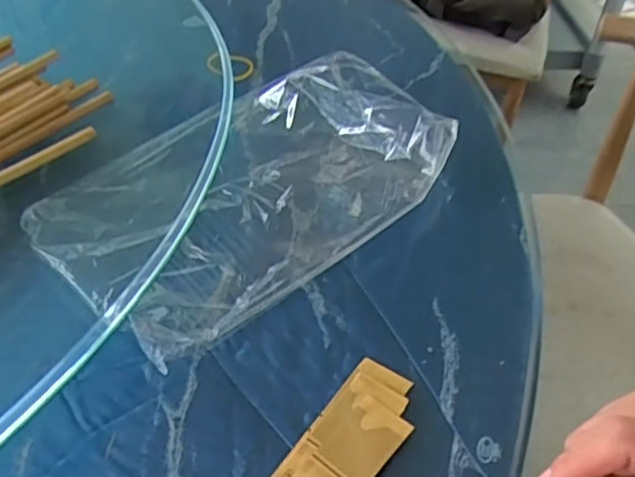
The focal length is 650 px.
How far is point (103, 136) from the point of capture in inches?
18.77

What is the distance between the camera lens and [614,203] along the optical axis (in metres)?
1.64

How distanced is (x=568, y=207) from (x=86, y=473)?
32.14 inches

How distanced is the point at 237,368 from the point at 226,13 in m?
0.46

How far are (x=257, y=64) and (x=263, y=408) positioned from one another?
0.38m

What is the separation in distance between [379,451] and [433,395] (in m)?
0.05

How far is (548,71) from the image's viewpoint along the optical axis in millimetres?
1879

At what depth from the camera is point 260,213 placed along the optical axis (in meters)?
0.45

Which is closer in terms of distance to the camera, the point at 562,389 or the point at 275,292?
the point at 275,292

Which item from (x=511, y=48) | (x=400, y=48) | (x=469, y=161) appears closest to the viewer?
(x=469, y=161)

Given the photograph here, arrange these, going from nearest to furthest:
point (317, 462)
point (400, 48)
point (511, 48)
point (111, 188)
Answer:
point (317, 462)
point (111, 188)
point (400, 48)
point (511, 48)

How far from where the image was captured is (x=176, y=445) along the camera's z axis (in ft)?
1.09

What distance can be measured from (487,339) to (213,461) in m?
0.17

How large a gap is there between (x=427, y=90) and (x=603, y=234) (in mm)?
455

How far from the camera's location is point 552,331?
776 millimetres

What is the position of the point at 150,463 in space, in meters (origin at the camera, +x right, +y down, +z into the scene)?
(-0.083, 0.112, 0.326)

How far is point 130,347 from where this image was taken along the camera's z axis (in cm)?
37.3

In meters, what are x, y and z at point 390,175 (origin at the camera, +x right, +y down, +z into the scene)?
(0.053, -0.046, 0.472)

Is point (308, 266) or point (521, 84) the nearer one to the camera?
point (308, 266)

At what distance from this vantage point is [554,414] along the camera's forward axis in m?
0.71

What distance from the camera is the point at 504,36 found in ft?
4.48

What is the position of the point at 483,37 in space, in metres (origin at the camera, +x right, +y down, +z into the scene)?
(0.346, -0.419, 1.358)

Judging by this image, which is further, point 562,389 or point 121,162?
point 562,389
